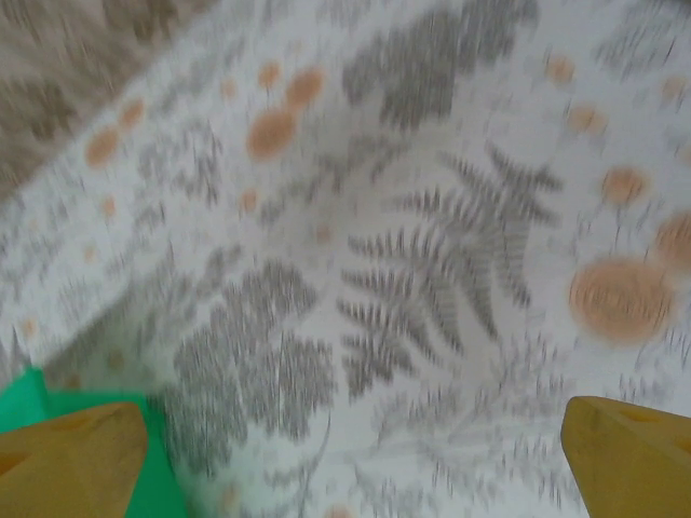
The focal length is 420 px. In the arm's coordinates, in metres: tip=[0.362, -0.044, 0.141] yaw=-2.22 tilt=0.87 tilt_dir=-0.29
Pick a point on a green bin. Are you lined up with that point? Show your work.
Green bin: at (27, 401)
Spot straight below the gripper: (454, 416)
Gap right in the image ≈ -0.192 m
Gap up in the image ≈ 0.010 m
Image right, in the arm's axes = (cos(yaw), sin(yaw)) = (cos(-2.22), sin(-2.22)) = (-0.605, -0.797)
Image up, in the arm's axes = (-sin(yaw), cos(yaw)) = (0.797, -0.605)
Move = gap right × image right + gap up × image up = -0.192 × (-0.605, -0.797) + 0.010 × (0.797, -0.605) = (0.124, 0.147) m
Target = tip + move = (0.362, -0.044) + (0.124, 0.147) = (0.486, 0.103) m
Length of the move = √(0.124² + 0.147²) = 0.192 m
Lined up (within 0.02 m)? 0.192 ≥ 0.02, so no
